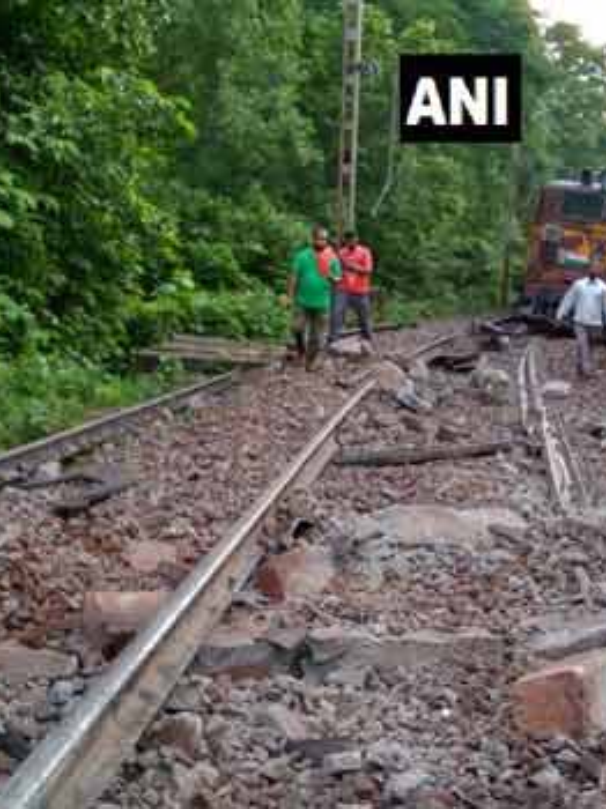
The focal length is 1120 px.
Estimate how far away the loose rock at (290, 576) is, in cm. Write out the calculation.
Edges: (256, 588), (334, 560)
Physical size ≈ 38.4 cm
Apparent size = √((334 − 256)² + (588 − 560)²) = 83 px
Depth = focal length × physical size ÷ apparent size = 1120 × 38.4 ÷ 83 = 518.2 cm
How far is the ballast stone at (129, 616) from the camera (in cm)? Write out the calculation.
Edges: (83, 601), (165, 600)
Physical size ≈ 32.5 cm
Apparent size = √((165 − 83)² + (601 − 600)²) = 82 px
Depth = focal length × physical size ÷ apparent size = 1120 × 32.5 ÷ 82 = 443.9 cm
